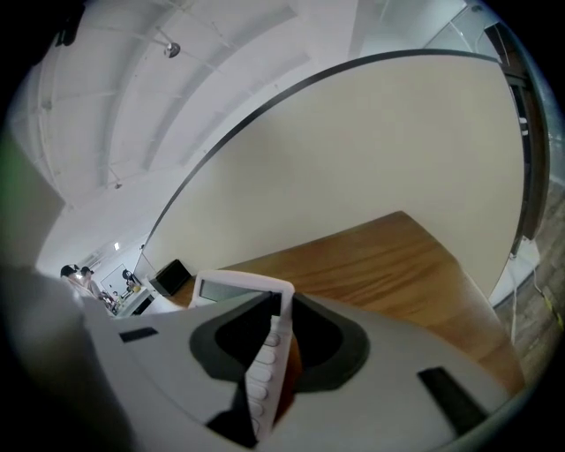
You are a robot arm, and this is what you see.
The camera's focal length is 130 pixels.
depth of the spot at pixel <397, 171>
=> Around 165 mm.
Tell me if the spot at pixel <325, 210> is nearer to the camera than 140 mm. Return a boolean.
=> False
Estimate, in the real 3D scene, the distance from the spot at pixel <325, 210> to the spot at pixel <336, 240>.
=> Around 56 mm.
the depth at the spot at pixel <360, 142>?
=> Around 165 mm.
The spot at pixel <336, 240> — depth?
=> Around 220 mm.
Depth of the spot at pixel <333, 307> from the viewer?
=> Around 78 mm.
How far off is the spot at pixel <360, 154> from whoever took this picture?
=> Around 173 mm.
